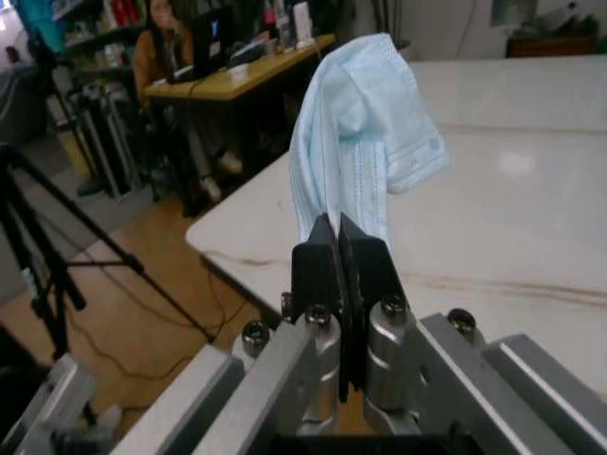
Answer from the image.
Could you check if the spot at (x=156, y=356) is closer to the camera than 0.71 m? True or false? False
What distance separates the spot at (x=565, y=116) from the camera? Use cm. 52.2 cm
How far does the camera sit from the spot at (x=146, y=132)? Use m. 2.238 m
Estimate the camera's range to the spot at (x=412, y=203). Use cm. 44.7 cm
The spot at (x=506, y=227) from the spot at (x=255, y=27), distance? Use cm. 194.4 cm
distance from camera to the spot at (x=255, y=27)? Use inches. 77.5 in
